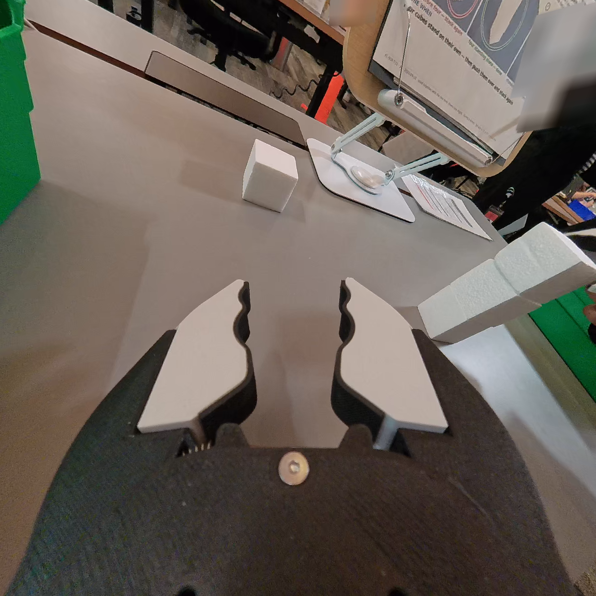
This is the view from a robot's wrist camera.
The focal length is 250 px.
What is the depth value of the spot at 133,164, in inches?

Estimated at 9.4 inches.

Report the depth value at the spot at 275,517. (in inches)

1.7 inches from the camera.

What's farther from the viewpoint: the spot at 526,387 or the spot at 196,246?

The spot at 526,387 sits farther back.

